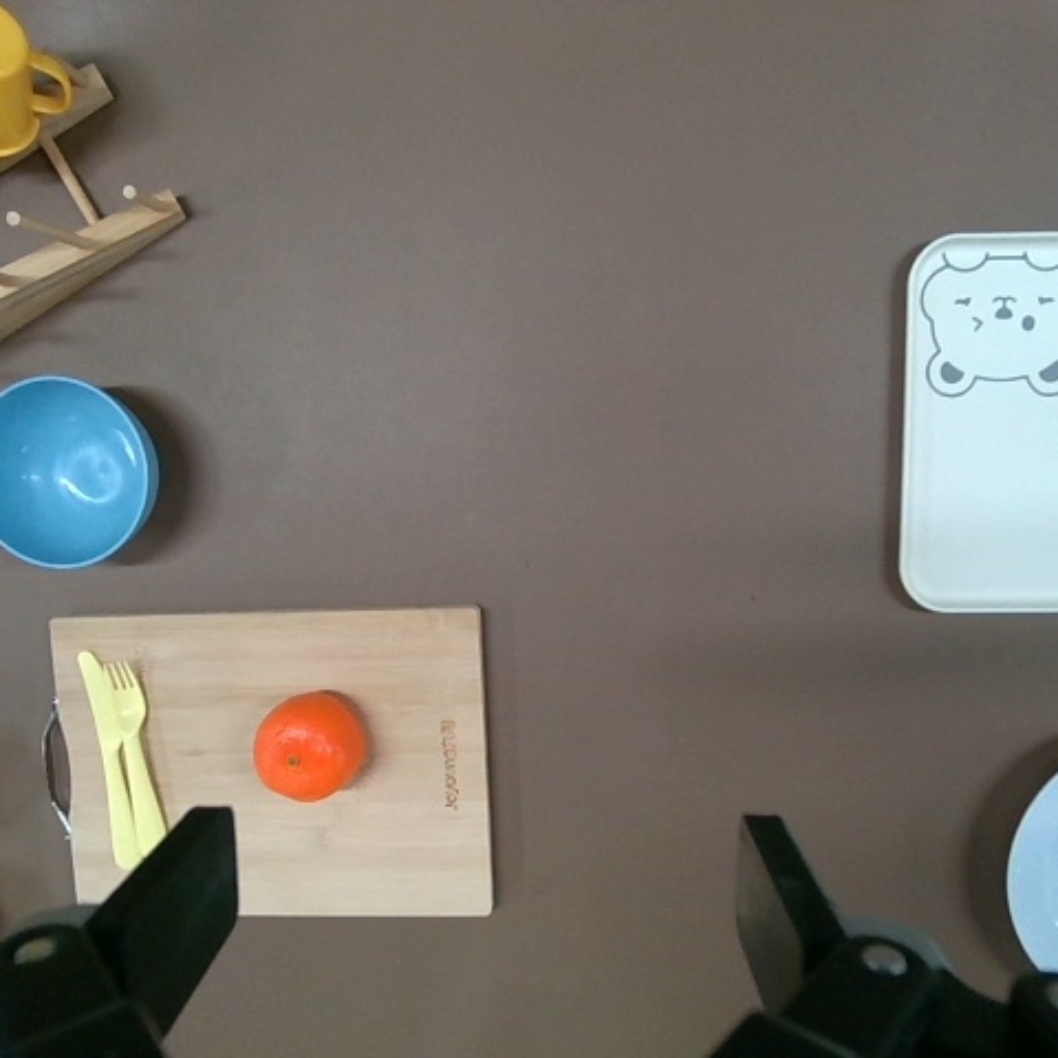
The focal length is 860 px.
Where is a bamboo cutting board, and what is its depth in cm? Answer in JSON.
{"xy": [400, 843], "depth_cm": 64.9}
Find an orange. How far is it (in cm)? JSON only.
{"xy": [311, 748], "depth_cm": 58.6}
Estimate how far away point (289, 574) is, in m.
0.645
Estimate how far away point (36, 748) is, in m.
0.668
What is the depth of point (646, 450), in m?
0.623
